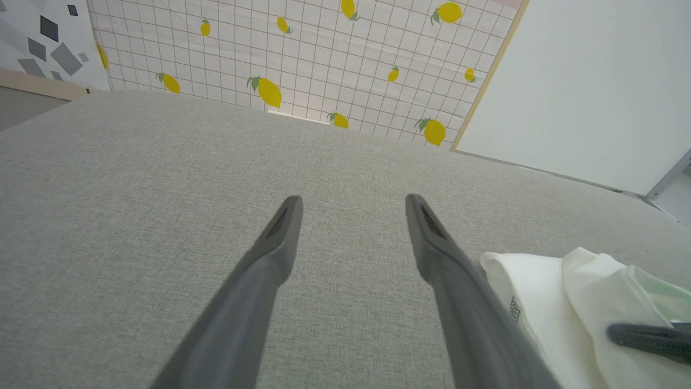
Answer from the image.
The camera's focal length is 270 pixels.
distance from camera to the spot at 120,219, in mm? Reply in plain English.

From the lens, the spot at 120,219 is about 203 mm away.

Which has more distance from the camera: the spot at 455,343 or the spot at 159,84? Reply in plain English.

In this photo, of the spot at 159,84 and the spot at 455,343, the more distant one is the spot at 159,84.

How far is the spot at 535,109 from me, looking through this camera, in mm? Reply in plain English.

The depth of the spot at 535,109 is 1049 mm.

